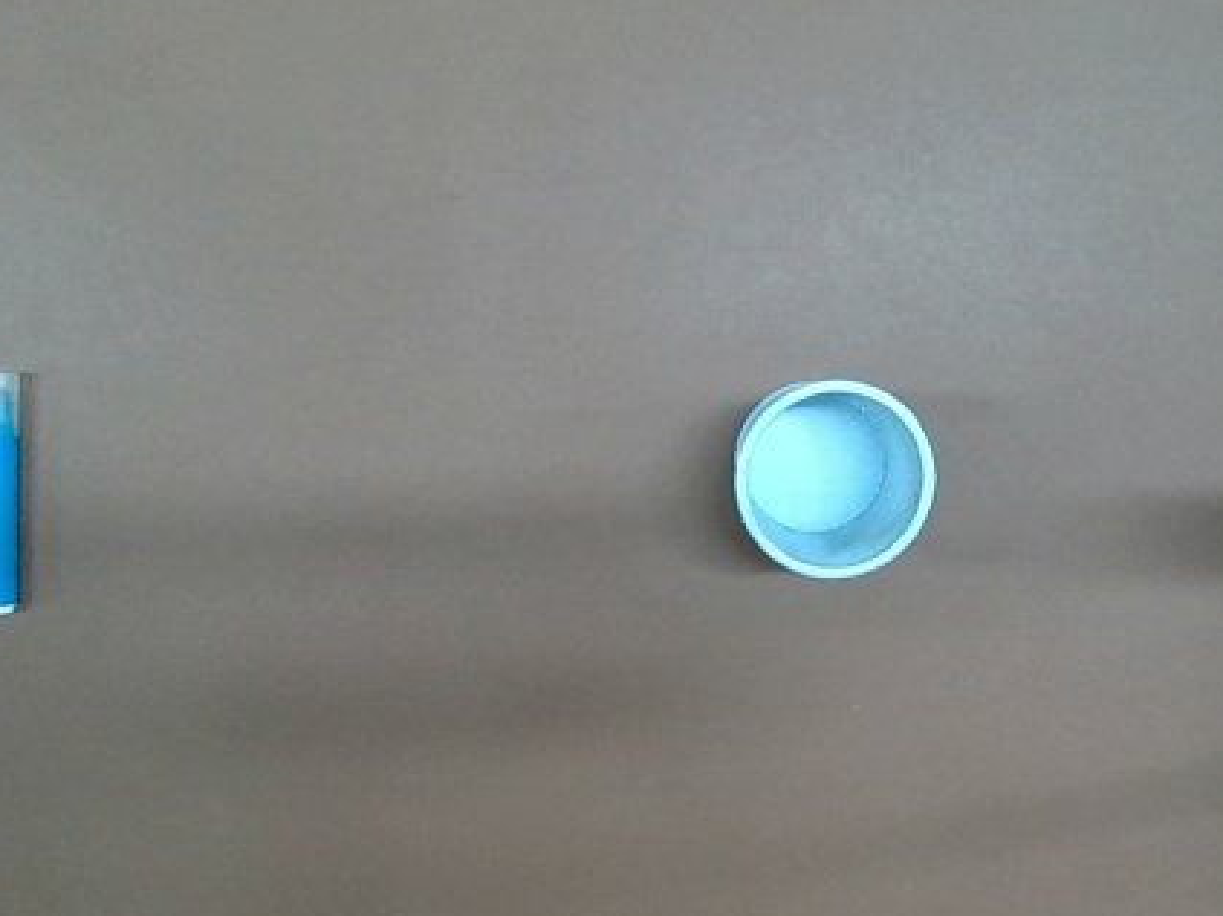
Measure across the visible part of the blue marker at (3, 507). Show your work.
Real size ≈ 13.0 cm
Opposite edges: (2, 614), (5, 371)
Apparent size = √((5 - 2)² + (614 - 371)²) = 243 px
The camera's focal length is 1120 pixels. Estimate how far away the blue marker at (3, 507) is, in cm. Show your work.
Distance from the camera = focal length × real size / apparent size = 1120 × 13.0 / 243 = 59.9 cm
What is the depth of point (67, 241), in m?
0.577
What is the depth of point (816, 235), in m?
0.575
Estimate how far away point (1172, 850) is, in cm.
63.9
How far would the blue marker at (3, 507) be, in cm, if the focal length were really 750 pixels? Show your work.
Distance from the camera = focal length × real size / apparent size = 750 × 13.0 / 243 = 40.1 cm
